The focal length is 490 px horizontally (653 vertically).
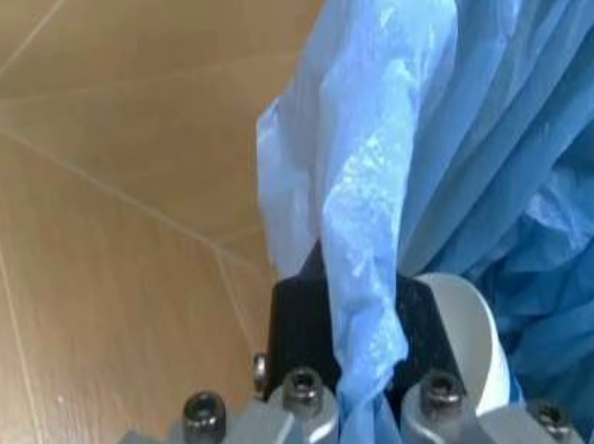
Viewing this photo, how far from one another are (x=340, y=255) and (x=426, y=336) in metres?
0.03

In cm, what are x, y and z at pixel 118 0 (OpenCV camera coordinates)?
(-16.1, -15.0, 45.5)

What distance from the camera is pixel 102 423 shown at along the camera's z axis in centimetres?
28.8

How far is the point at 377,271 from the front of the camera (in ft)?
0.31

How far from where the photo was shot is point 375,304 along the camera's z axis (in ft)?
0.31

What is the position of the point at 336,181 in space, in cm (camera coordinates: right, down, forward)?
(0.8, -0.6, 9.7)

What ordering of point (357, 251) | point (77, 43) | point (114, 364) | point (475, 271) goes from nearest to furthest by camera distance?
point (357, 251), point (475, 271), point (114, 364), point (77, 43)

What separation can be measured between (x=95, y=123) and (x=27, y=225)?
0.08 m

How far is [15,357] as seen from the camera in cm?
29.1

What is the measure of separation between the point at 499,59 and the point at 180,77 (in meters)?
0.34

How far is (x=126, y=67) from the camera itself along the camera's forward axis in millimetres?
421

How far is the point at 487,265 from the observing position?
24.1 cm

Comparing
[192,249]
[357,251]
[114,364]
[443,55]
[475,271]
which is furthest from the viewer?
[192,249]

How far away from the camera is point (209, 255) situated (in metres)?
0.36

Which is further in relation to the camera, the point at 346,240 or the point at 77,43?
the point at 77,43

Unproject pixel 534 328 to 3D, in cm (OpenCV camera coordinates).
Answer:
(12.7, 4.3, 25.7)

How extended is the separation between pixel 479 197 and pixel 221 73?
0.31 m

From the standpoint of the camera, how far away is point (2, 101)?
14.58 inches

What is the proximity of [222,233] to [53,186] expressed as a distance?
122 mm

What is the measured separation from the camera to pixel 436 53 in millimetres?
110

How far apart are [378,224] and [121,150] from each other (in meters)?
0.33

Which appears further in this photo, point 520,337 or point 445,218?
point 520,337
